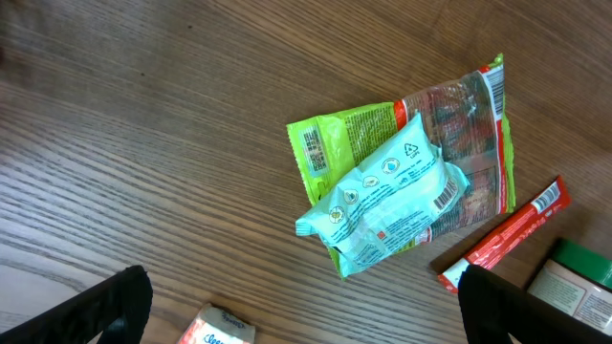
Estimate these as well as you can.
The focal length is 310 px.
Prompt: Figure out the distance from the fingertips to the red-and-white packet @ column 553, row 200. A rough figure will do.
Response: It's 31 centimeters.

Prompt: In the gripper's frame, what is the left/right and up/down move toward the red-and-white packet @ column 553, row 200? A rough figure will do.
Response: The sideways and vertical offset from the gripper's axis to the red-and-white packet @ column 553, row 200 is 24 centimeters right and 8 centimeters down.

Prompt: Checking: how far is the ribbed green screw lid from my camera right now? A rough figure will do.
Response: The camera is 28 centimeters from the ribbed green screw lid.

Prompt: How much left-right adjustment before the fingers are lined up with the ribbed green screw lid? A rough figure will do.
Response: That's 25 centimeters right.

